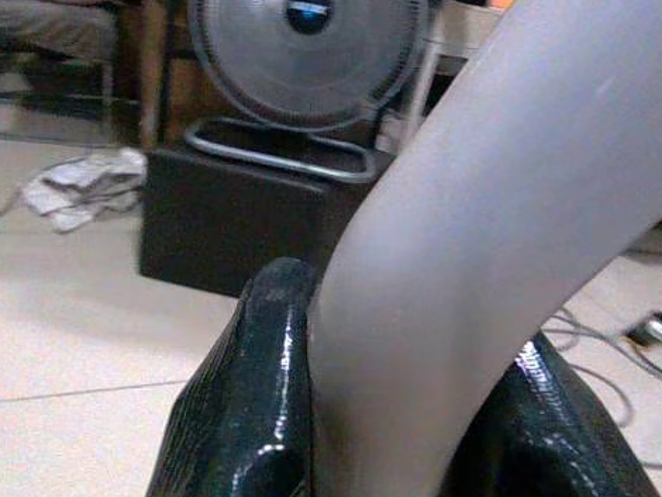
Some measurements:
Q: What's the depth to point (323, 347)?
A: 0.065 metres
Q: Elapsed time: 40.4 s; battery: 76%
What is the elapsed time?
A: The elapsed time is 40.4 s.
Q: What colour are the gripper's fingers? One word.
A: Black
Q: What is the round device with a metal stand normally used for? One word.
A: Cooling
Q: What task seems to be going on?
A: Gripping a smooth grey object
